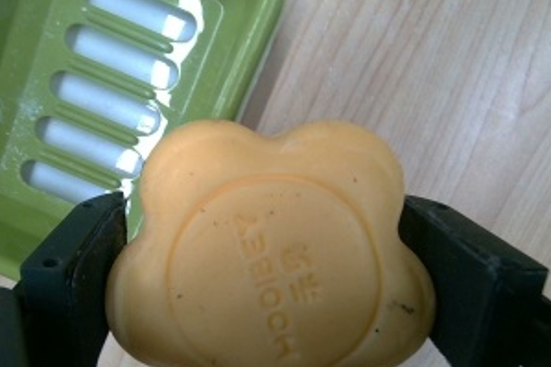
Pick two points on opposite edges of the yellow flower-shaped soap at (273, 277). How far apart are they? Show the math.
True size ≈ 5.7 cm
Opposite edges: (111, 277), (428, 277)
Size in pixels = 428 - 111 = 317 px
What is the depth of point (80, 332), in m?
0.068
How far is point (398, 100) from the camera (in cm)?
15.1
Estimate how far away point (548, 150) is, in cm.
15.0
